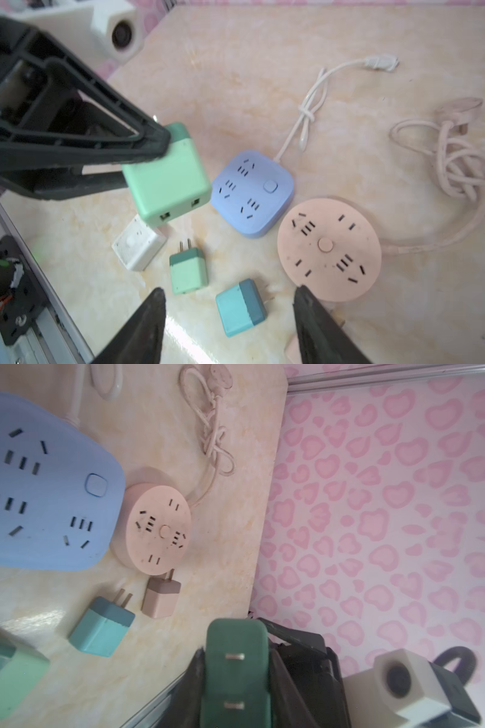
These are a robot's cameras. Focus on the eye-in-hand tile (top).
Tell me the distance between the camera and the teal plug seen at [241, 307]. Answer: 21.7 cm.
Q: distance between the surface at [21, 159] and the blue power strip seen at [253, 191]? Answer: 21.5 cm.
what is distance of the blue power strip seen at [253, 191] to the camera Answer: 26.6 cm.
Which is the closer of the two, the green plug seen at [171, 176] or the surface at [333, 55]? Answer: The green plug seen at [171, 176].
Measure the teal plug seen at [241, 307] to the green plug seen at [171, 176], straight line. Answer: 17.3 cm.
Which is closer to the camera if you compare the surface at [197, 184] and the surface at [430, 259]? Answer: The surface at [197, 184].
